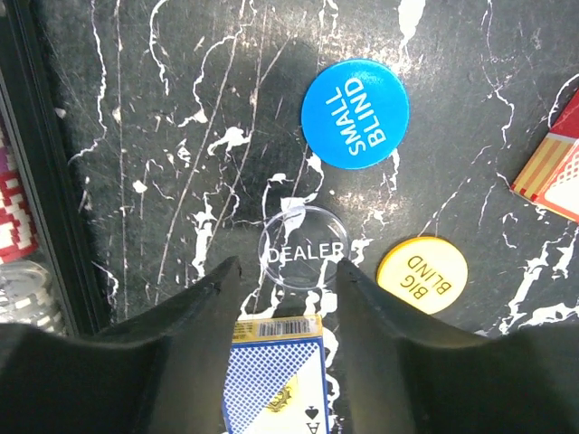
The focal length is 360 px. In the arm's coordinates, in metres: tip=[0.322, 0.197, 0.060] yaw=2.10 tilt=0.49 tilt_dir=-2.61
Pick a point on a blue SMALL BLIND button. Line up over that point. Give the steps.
Blue SMALL BLIND button: pixel (356, 108)
Going straight down, the gripper lands at: (287, 226)
Error right in the image ≈ 0.032 m
Error up in the image ≈ 0.061 m
Image right, in the arm's axes = (cos(yaw), sin(yaw)) = (cos(2.10), sin(2.10)) = (-0.505, 0.863)
Image up, in the arm's axes = (-sin(yaw), cos(yaw)) = (-0.863, -0.505)
Move = error right × image right + error up × image up = 0.032 × (-0.505, 0.863) + 0.061 × (-0.863, -0.505) = (-0.069, -0.003) m
Goal = tip + move = (0.322, 0.197) + (-0.069, -0.003) = (0.253, 0.194) m
Length of the move = √((-0.069)² + (-0.003)²) = 0.069 m
Lined up before the move (within 0.02 m)? 0.069 ≥ 0.02, so no
